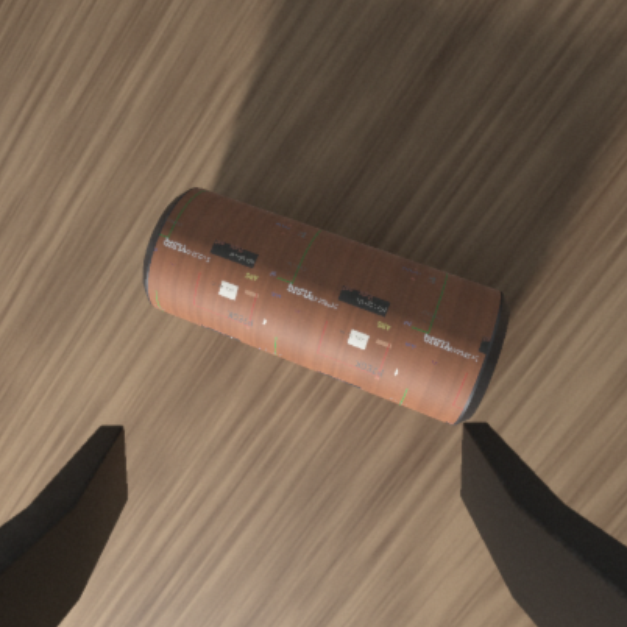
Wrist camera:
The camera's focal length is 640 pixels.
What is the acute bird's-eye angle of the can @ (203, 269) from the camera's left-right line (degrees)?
19

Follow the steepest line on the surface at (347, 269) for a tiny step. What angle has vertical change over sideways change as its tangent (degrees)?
41

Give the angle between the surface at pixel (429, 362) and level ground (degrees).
7

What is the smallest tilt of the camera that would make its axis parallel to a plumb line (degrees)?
13

